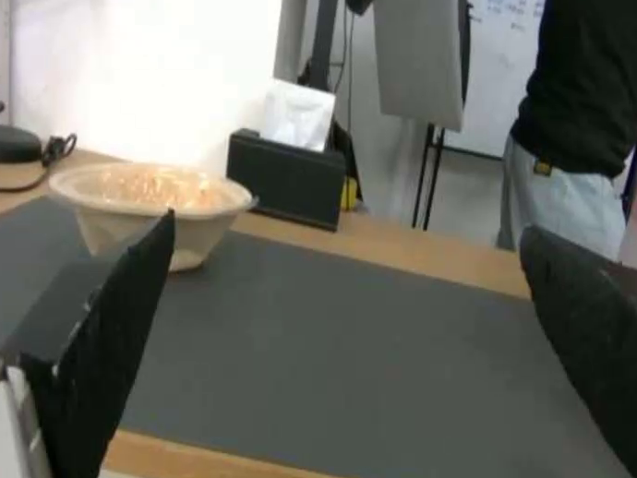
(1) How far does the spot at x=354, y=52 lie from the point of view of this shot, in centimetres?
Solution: That's 298.4 centimetres.
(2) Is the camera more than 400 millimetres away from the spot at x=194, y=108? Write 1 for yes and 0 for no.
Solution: 1
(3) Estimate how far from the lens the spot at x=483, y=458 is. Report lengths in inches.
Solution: Estimated at 12.9 inches.
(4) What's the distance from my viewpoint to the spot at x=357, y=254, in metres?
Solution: I'd say 0.675 metres.
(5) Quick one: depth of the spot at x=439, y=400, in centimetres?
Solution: Estimated at 38.2 centimetres.
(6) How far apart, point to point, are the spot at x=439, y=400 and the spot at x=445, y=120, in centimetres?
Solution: ~168.9 centimetres
